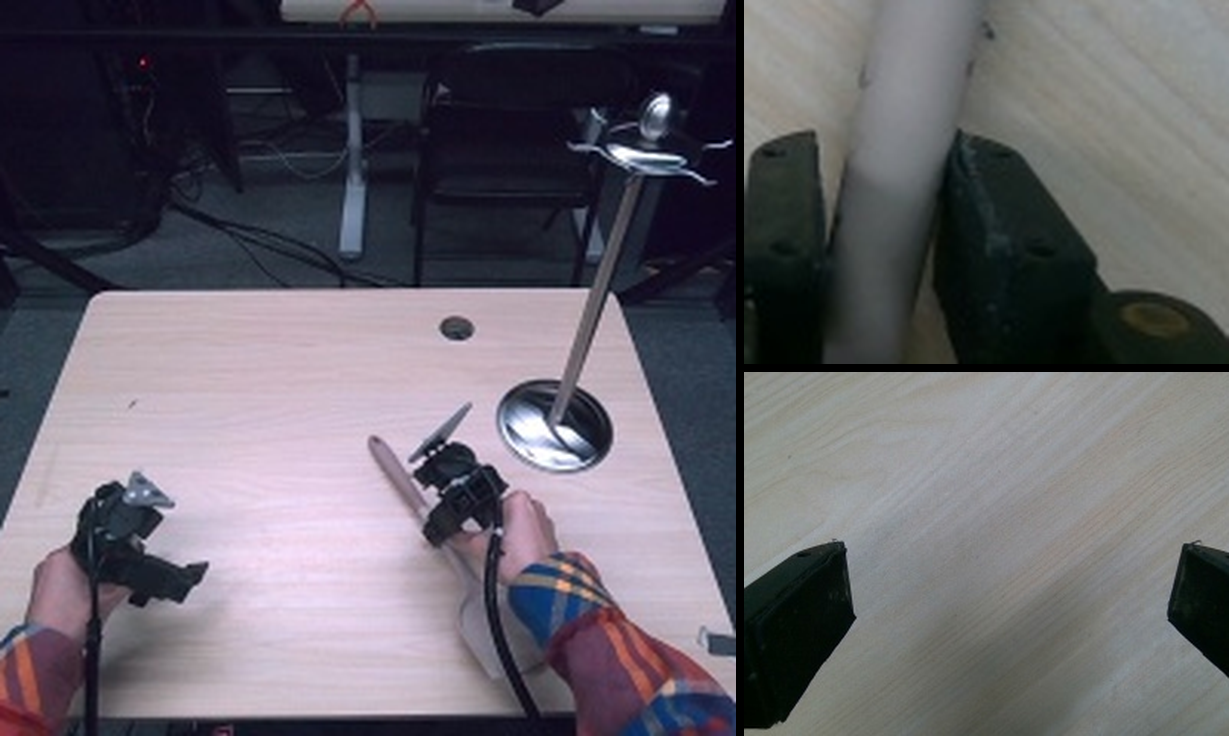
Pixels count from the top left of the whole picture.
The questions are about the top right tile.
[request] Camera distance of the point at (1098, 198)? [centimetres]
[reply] Close to 12.3 centimetres.
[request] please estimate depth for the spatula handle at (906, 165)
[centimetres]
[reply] That's 8.9 centimetres.
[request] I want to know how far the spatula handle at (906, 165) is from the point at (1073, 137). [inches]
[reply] Estimated: 1.5 inches.
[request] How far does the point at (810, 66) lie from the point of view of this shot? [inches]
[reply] It's roughly 4.6 inches from the lens.
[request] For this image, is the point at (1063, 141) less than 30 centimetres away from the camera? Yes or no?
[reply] Yes
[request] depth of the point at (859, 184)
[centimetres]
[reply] Looks like 9.0 centimetres.
